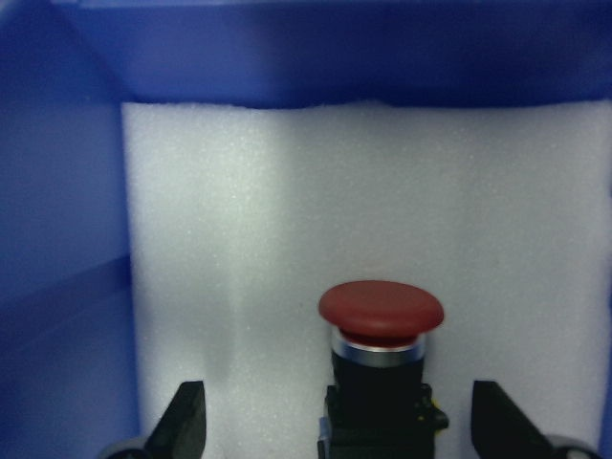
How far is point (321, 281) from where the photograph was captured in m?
0.17

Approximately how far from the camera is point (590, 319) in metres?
0.16

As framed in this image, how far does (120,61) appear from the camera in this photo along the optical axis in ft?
0.46

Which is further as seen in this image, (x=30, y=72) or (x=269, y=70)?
(x=269, y=70)

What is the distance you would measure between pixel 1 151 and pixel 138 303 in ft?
0.25

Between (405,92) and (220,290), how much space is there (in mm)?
98

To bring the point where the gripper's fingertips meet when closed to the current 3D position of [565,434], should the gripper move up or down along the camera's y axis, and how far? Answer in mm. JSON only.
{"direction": "down", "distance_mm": 21}

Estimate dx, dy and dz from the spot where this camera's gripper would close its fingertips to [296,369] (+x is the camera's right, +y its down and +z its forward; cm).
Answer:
(-1.7, -0.4, 0.9)

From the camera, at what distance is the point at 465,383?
0.17 metres

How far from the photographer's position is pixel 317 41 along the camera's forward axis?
13.0 cm

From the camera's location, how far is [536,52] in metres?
0.13

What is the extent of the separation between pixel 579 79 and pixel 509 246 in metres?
0.06

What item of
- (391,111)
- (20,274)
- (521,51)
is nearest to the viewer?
(20,274)

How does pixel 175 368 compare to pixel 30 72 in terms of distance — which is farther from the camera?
pixel 175 368

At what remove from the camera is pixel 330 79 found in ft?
0.48

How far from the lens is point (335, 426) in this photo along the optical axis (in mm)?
139

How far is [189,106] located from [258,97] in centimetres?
2.5

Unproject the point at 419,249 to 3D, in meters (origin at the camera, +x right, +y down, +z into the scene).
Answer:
(0.040, 0.008, 0.163)

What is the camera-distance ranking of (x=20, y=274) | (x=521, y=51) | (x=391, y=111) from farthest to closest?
(x=391, y=111)
(x=521, y=51)
(x=20, y=274)

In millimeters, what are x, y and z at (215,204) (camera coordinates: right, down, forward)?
(-35, -9, 162)

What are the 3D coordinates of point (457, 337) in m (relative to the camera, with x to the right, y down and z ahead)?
(0.056, 0.041, 0.167)

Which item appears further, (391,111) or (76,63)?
(391,111)

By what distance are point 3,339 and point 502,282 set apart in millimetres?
157

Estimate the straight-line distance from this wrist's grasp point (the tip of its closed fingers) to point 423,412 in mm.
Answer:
30

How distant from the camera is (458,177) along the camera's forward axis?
0.523 feet

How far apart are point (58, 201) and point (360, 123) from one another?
10.0 cm

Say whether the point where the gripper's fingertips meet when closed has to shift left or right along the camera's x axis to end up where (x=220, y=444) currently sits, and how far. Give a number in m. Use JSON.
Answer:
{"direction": "left", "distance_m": 0.047}
